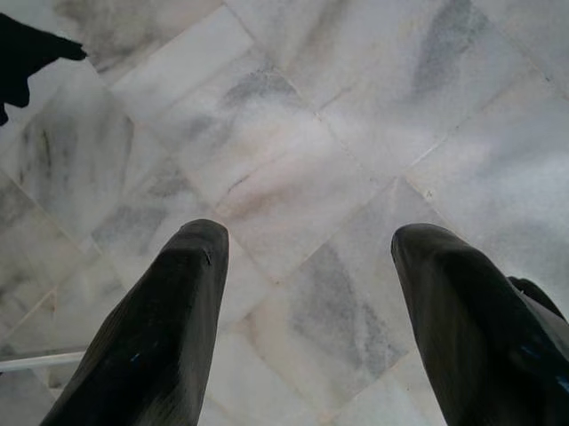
Please verify whether the lens is less than 98 cm from the point at <385, 191>. (Y/N)
Y.
Identify whichever of the point at <544, 216> and the point at <240, 396> lies farther from the camera.
That would be the point at <240, 396>.
Find out if the point at <252, 243> is farther than 46 cm from the camera
(Y/N)
Y.
Given 130 cm, is the point at <324, 368> nearer the camera than that? (Y/N)
Y.
Work out how far the point at <345, 193> is from the camera's viewpoint. In cm, please.
Roughly 67 cm from the viewpoint.
For this image, determine the depth of the point at <449, 40>. In cm, please.
Maybe 64 cm.
